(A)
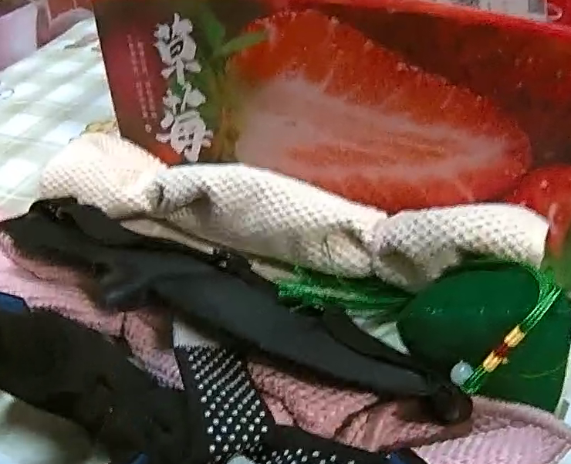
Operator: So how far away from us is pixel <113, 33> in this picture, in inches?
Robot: 12.2
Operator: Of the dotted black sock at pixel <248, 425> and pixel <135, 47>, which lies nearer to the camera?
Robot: dotted black sock at pixel <248, 425>
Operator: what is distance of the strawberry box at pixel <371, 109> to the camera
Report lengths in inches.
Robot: 10.4
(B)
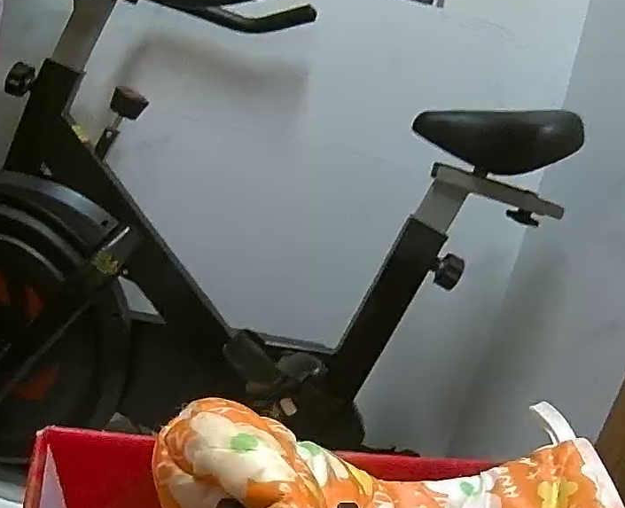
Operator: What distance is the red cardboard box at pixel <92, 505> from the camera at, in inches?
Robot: 11.2
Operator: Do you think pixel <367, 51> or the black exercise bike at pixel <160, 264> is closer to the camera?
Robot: black exercise bike at pixel <160, 264>
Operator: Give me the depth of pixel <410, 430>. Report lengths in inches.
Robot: 52.8
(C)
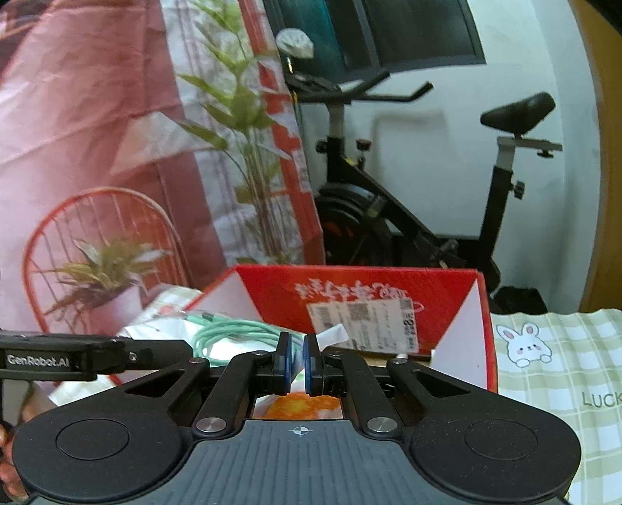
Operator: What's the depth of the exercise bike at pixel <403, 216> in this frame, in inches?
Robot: 36.4
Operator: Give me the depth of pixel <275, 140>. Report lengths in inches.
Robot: 33.2
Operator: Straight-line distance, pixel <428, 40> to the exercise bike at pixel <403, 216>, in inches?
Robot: 32.4
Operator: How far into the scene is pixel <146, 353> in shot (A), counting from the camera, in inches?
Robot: 8.4
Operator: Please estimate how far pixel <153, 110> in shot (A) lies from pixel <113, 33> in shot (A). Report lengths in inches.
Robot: 2.1
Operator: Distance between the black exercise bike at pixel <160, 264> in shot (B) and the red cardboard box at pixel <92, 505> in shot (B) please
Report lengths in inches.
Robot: 28.0
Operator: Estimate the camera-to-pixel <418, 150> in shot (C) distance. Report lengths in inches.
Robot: 40.3
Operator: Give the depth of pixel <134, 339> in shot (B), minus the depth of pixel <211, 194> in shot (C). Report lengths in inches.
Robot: 11.5
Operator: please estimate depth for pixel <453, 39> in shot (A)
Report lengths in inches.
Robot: 8.9
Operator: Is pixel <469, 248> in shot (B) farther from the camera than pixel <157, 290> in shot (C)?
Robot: Yes.
